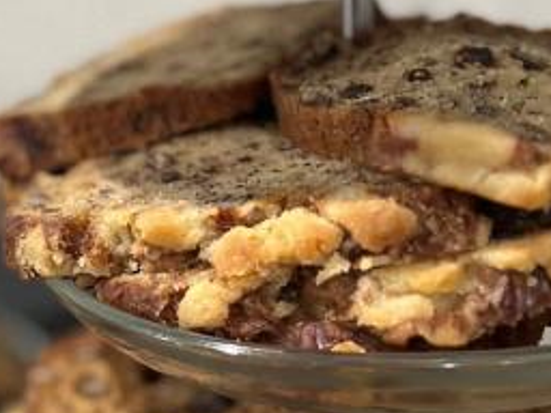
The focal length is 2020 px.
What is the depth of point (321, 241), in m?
0.429
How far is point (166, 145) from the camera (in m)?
0.513
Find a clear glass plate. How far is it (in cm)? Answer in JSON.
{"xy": [422, 371], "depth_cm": 42.2}
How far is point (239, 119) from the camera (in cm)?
51.8
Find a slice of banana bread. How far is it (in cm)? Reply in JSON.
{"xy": [416, 293], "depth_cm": 42.4}
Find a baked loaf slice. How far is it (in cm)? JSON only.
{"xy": [229, 220], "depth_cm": 44.3}
